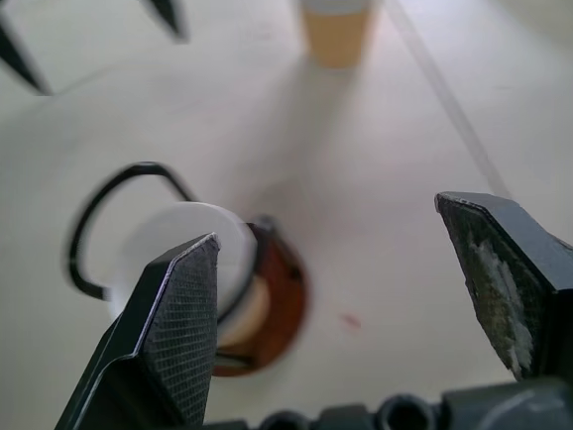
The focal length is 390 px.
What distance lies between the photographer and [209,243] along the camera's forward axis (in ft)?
0.345

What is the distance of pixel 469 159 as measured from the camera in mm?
292

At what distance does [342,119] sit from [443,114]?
81mm

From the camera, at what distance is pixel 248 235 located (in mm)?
155

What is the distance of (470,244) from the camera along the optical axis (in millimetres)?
84

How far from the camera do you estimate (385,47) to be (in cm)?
34.2

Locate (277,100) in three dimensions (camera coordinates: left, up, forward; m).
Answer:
(0.008, 0.096, 0.326)

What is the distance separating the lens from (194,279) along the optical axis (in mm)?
88

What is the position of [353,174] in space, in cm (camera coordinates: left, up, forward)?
(-5.0, 3.0, 29.3)

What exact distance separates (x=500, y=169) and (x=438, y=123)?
0.192 ft

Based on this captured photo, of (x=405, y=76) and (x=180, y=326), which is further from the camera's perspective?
(x=405, y=76)

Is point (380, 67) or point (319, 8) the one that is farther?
point (380, 67)

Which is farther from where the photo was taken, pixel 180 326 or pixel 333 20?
pixel 333 20

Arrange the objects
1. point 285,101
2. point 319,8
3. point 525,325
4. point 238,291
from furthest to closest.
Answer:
point 285,101, point 319,8, point 238,291, point 525,325

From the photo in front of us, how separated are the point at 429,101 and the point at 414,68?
0.037 meters

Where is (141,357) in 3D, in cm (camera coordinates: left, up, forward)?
(2.3, -2.2, 6.2)

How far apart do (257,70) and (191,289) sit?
293mm

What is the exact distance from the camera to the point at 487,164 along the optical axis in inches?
11.37

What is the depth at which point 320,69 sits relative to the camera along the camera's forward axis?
33.7cm

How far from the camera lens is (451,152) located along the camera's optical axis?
0.295 m

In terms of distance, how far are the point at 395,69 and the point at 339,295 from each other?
7.93 inches

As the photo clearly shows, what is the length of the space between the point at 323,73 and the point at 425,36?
101 mm

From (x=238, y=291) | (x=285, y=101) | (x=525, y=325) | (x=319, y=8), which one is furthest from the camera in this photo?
(x=285, y=101)
